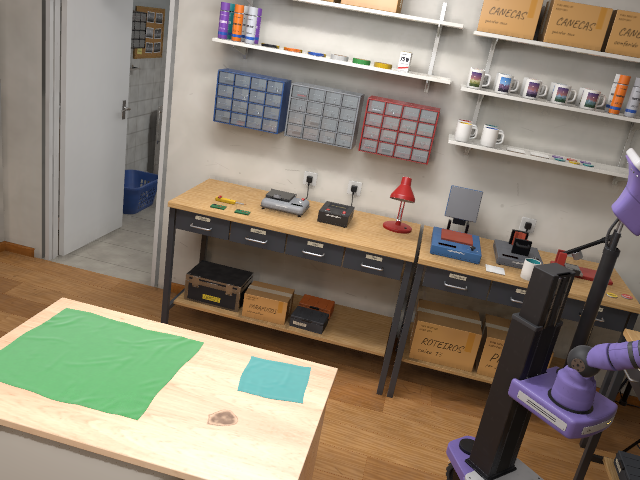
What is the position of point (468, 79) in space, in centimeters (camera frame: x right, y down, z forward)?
(77.6, -83.8, 312.3)

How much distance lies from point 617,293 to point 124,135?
3.710m

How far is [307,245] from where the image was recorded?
3172mm

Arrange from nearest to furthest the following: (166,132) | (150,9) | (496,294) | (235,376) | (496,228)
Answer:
(235,376) < (496,294) < (496,228) < (166,132) < (150,9)

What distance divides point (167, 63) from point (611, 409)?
299.8 cm

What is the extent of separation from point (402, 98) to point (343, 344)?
144.5 cm

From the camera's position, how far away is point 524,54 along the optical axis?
3.216 metres

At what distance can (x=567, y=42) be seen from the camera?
2949 millimetres

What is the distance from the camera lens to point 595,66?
10.376 ft

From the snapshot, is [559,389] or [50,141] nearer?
[559,389]

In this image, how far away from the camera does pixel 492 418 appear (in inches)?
95.91

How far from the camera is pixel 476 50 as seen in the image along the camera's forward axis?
10.695 ft

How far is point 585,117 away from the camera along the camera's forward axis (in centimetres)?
324.9

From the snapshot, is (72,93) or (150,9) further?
(150,9)

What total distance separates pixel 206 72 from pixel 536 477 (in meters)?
2.795

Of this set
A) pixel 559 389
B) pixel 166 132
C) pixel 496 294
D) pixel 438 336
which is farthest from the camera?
pixel 166 132

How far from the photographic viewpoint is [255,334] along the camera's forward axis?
377.5cm

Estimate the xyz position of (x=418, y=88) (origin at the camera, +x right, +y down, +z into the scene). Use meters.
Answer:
(0.557, -0.857, 3.384)

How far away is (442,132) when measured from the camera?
11.257 feet

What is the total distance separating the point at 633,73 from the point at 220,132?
2342 mm

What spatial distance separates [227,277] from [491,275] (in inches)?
60.29

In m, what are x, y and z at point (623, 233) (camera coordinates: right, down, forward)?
(1.723, -0.037, 3.394)
